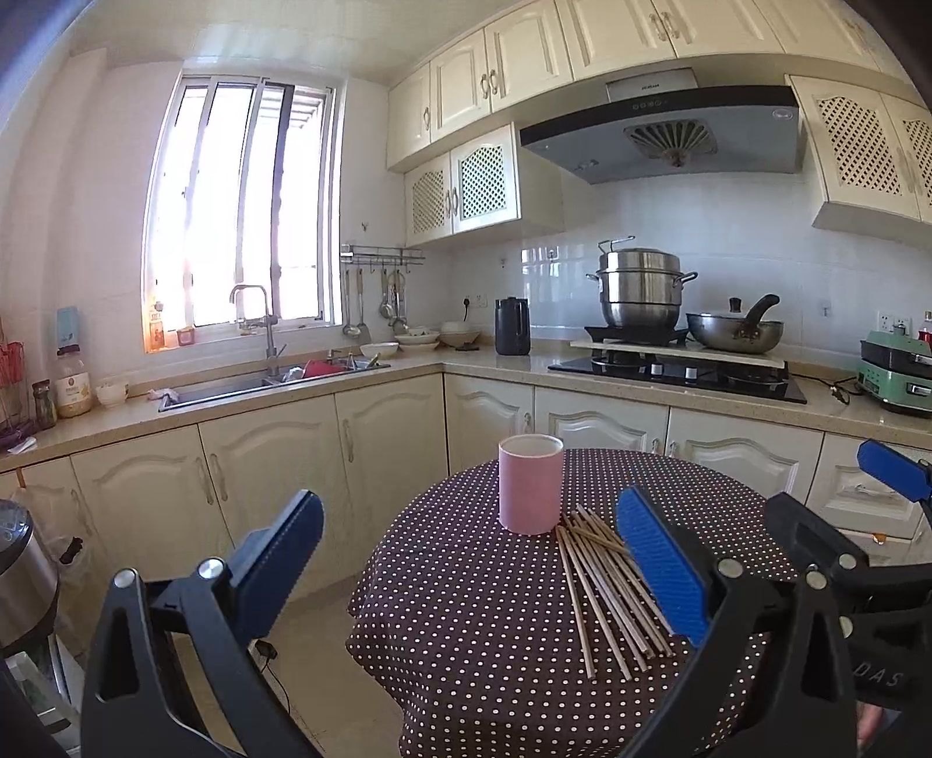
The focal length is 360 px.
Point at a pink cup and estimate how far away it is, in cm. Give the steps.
Location: (529, 459)
Opposite edges: (499, 484), (561, 484)
Size in the image = 561 - 499 = 62 px
Real size: about 7.6 cm
Distance from the camera = focal length * real size / size in the image = 360 * 7.6 / 62 = 44.1 cm
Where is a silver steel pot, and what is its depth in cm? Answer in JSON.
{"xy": [642, 283], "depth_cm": 94.4}
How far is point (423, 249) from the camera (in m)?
1.836
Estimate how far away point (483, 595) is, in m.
0.319
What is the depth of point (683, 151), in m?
0.824
